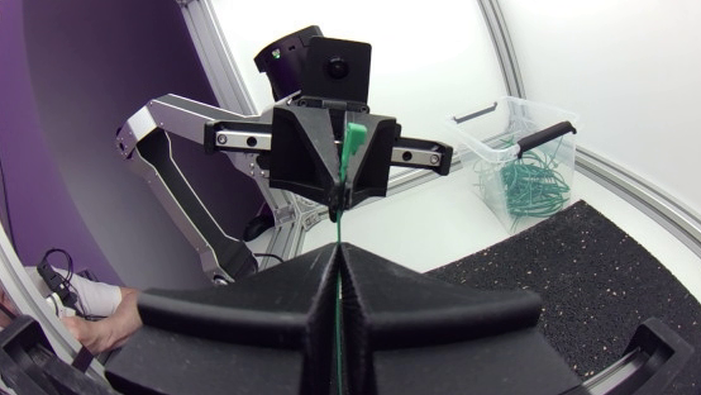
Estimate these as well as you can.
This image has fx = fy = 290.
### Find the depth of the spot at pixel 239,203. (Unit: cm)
It's 233.6 cm away.

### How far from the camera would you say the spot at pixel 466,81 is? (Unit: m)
Estimated at 0.696 m.

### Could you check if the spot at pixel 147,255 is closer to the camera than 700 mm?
No

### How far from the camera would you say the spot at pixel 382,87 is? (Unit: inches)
Around 27.8 in.

